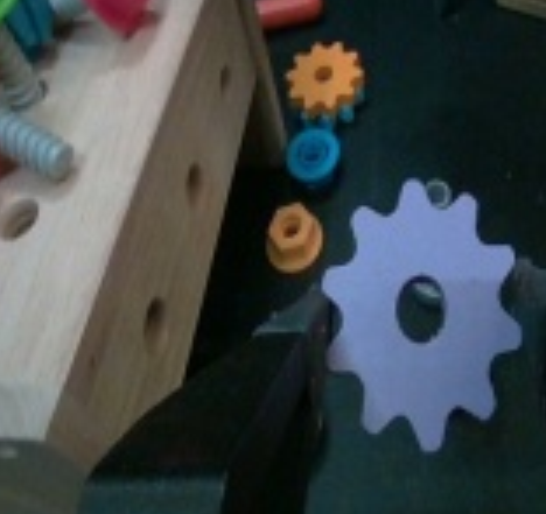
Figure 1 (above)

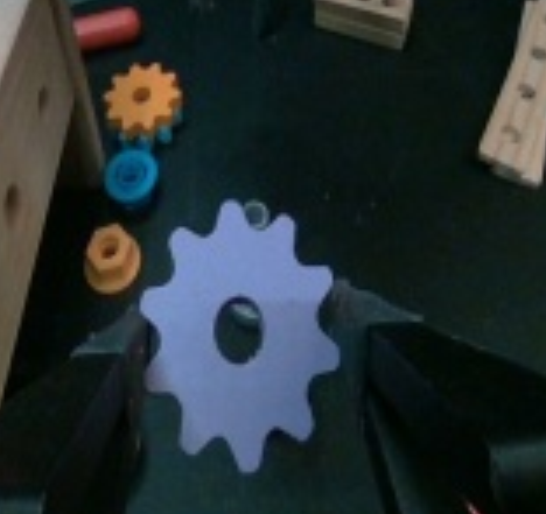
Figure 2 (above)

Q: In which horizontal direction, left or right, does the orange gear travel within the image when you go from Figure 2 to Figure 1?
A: Right.
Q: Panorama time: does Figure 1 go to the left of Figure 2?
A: Yes.
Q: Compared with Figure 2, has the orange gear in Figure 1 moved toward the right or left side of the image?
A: Right.
